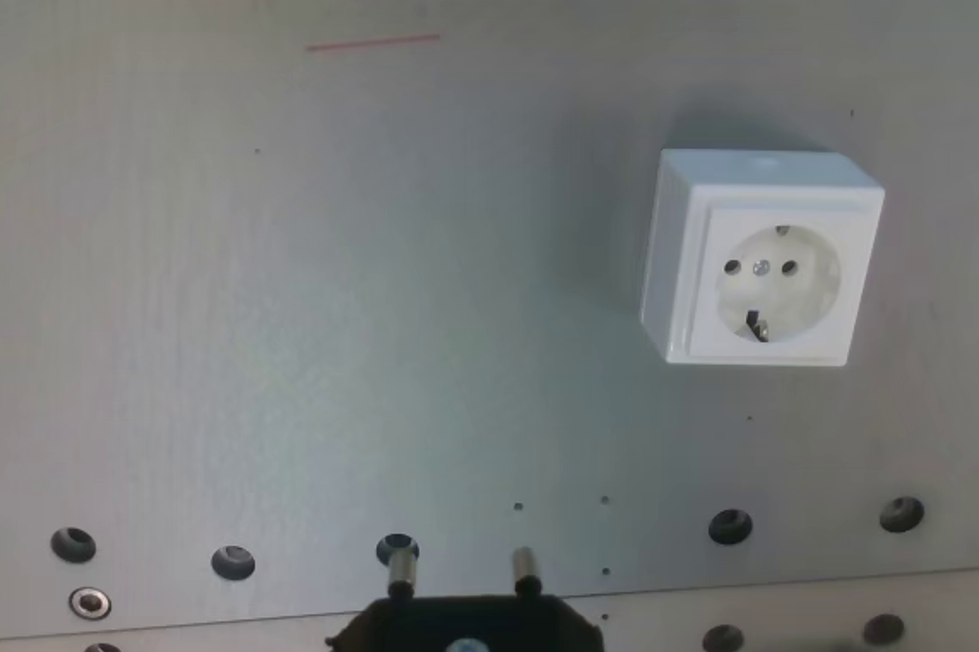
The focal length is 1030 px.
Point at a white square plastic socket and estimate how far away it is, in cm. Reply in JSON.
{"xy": [760, 238], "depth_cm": 34.2}
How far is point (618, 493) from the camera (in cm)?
43.0
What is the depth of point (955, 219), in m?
0.38
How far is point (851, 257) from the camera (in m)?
0.33
